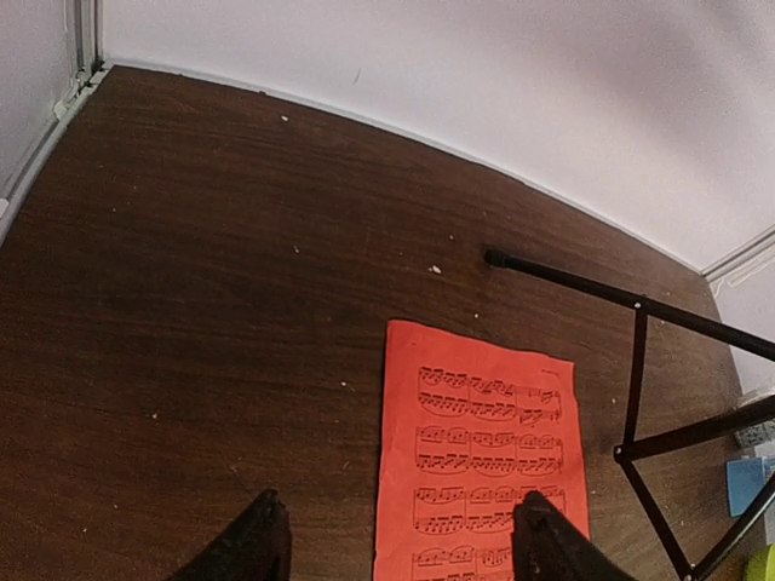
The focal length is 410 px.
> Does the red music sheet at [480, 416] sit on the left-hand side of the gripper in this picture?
no
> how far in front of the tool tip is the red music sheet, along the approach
19.0 centimeters
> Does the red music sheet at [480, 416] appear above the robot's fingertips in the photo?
yes
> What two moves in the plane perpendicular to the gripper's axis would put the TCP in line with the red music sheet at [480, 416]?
6.4 centimeters to the right, then 12.9 centimeters down
